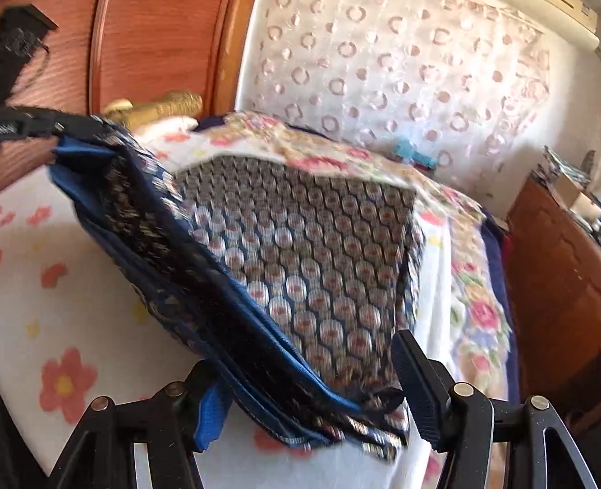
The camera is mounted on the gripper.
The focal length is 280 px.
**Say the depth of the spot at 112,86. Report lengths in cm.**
Estimated at 74.1 centimetres.

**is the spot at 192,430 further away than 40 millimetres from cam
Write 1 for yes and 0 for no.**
1

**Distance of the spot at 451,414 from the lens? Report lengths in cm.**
6.2 centimetres, roughly.

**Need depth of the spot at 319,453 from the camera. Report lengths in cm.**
Approximately 13.1 centimetres.

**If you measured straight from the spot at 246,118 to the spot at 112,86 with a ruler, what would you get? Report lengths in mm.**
roughly 765 millimetres

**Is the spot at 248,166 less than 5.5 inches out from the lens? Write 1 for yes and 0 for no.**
0

